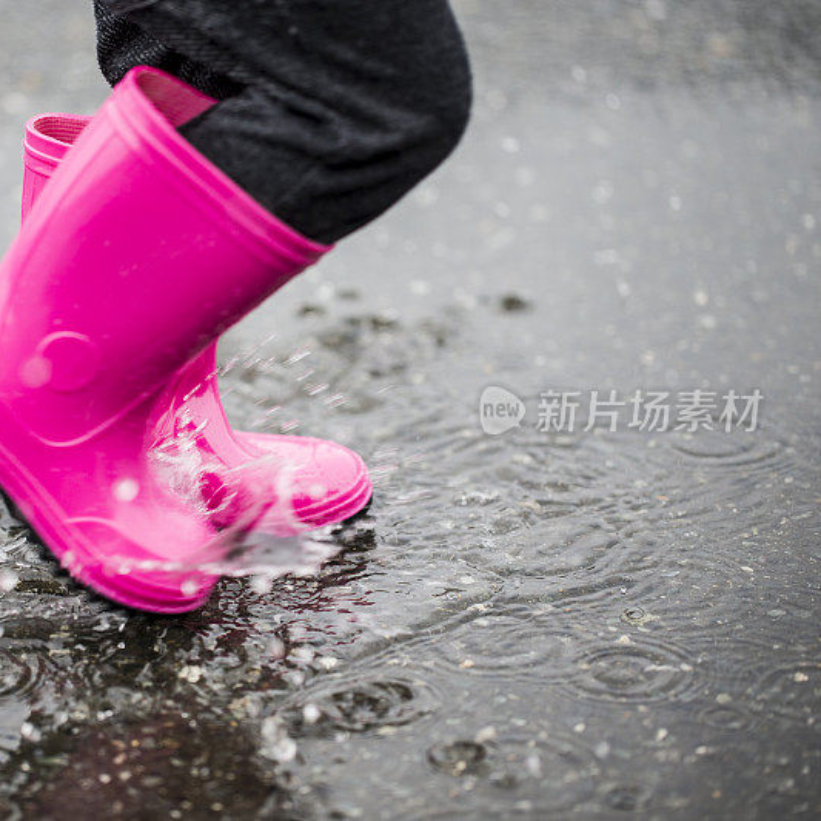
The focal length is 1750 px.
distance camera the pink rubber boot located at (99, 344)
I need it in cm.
83 cm from the camera.
